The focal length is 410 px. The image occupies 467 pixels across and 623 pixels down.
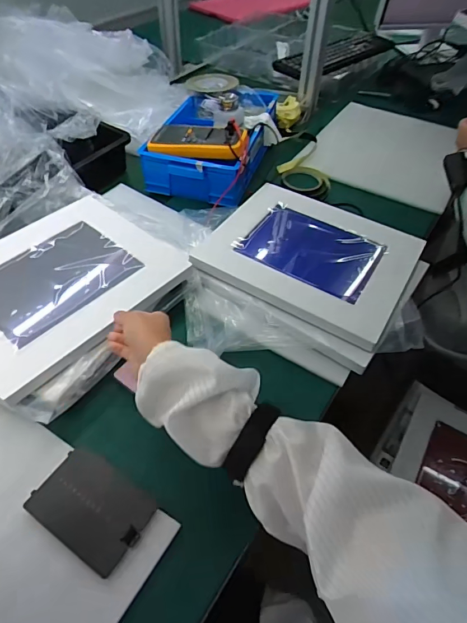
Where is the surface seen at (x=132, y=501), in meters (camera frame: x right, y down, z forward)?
(-0.110, 0.207, 0.452)

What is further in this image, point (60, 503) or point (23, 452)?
point (23, 452)

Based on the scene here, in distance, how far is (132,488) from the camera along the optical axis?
46.5 cm

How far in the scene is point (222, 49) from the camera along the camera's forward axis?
1.275 m

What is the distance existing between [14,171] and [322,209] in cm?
52.9

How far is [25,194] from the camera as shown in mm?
690

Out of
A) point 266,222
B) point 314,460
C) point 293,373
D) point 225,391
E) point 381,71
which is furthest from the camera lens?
point 381,71

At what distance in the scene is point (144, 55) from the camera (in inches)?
41.44

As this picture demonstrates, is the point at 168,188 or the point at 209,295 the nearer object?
the point at 209,295

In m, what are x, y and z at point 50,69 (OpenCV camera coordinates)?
(-0.390, -0.515, 0.881)

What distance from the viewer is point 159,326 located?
441 millimetres

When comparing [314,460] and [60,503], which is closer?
[314,460]

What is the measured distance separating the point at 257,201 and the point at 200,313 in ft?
0.811

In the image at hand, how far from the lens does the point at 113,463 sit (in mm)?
486

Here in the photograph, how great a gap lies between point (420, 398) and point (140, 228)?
2.506 ft

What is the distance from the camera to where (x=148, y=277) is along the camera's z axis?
0.593 m

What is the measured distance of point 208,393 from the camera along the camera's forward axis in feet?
1.198

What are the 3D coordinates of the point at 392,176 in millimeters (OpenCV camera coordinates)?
(330, -280, 858)

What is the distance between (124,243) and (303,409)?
0.366 meters

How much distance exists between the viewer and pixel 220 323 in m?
0.592

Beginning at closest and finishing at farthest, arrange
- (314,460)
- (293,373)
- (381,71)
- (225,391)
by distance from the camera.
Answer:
(314,460)
(225,391)
(293,373)
(381,71)

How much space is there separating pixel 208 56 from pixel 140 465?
124.9cm

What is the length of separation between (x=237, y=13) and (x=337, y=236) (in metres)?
1.469
